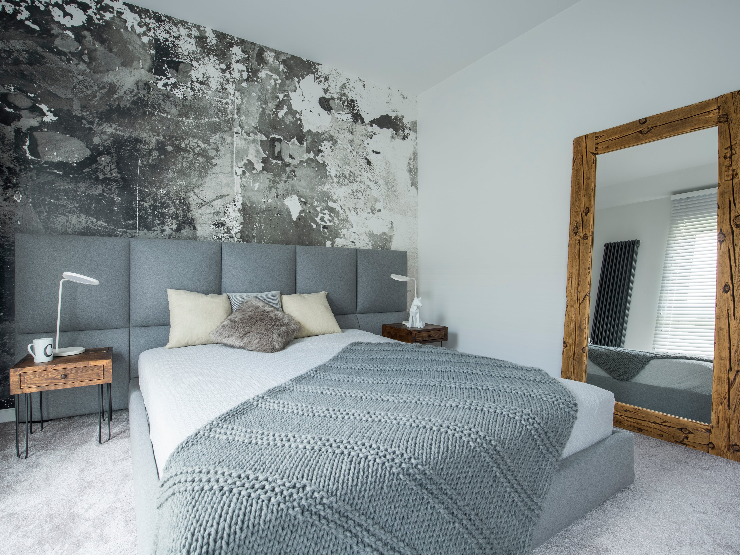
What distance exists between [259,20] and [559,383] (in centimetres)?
328

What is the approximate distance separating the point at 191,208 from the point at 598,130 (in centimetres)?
310

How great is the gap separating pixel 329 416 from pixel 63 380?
1.75 metres

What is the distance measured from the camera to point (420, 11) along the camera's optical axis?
296cm

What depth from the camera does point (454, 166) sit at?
395 centimetres

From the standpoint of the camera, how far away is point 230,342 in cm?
246

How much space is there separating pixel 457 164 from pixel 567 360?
2106 mm

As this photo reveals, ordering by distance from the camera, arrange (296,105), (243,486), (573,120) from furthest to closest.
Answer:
1. (296,105)
2. (573,120)
3. (243,486)

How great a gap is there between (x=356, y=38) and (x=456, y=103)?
1.20 metres

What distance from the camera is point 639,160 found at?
260 centimetres

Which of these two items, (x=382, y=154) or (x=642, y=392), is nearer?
(x=642, y=392)

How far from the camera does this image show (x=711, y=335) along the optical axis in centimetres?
225

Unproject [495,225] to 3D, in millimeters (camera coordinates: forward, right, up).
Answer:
(3534, 1130, 467)

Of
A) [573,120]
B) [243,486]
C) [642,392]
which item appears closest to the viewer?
[243,486]

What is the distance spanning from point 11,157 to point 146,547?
2.65 m

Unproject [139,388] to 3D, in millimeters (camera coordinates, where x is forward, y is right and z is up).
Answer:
(2346, -1429, -686)

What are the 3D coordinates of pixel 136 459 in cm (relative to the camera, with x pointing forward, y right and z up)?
(147, -91, -70)

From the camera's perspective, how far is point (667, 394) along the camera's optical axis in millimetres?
2389

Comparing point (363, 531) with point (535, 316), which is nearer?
point (363, 531)

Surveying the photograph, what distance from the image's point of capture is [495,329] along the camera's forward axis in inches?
139

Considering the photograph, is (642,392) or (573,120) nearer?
(642,392)

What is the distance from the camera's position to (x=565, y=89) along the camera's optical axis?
3.01 m

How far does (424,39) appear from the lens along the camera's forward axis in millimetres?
3316
